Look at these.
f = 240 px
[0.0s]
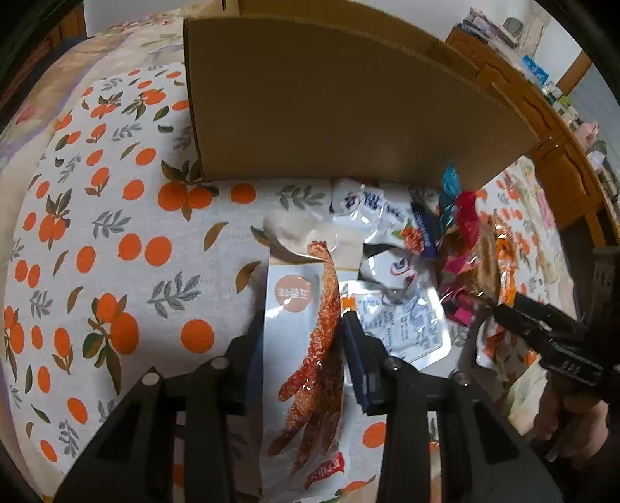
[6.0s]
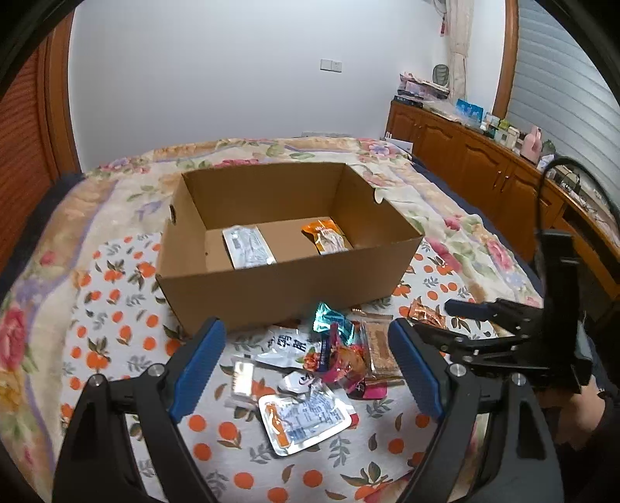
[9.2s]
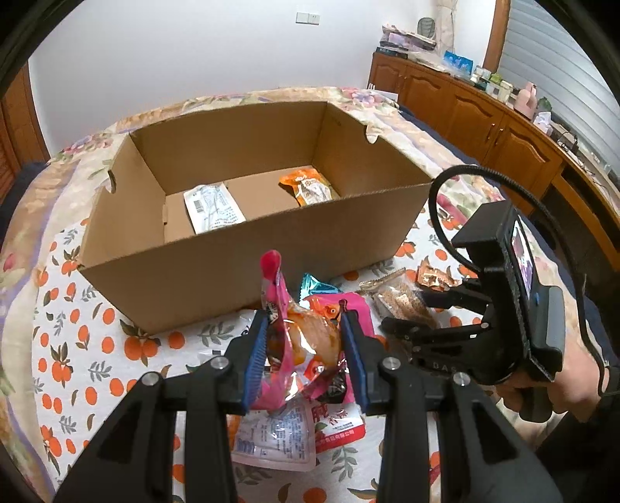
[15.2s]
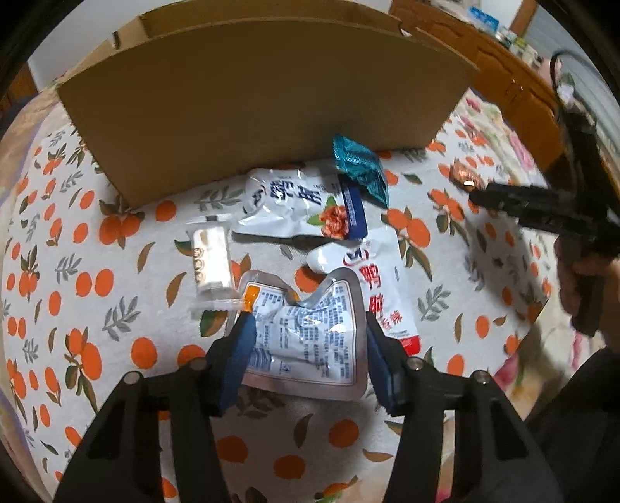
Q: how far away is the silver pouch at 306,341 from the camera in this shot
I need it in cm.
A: 10.8
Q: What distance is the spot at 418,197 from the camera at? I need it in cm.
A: 20.1
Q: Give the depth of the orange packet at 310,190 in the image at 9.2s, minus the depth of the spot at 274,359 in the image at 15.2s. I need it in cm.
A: 22.7
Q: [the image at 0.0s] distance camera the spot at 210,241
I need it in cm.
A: 14.9
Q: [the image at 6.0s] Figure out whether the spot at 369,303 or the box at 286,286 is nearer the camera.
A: box at 286,286
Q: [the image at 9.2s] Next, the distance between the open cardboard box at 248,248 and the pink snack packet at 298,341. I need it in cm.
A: 7.6
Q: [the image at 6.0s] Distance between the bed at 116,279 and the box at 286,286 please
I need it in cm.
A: 31.6
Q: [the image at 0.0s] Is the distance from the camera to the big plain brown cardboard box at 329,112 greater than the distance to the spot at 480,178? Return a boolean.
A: false
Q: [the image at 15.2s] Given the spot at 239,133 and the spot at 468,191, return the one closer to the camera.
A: spot at 239,133
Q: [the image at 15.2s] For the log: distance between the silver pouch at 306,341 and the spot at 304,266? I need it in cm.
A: 6.0
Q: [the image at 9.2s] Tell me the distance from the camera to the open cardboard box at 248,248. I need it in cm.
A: 15.9
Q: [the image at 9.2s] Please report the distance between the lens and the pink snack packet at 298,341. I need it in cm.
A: 11.2
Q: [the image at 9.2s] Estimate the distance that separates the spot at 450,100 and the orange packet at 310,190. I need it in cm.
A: 136.3
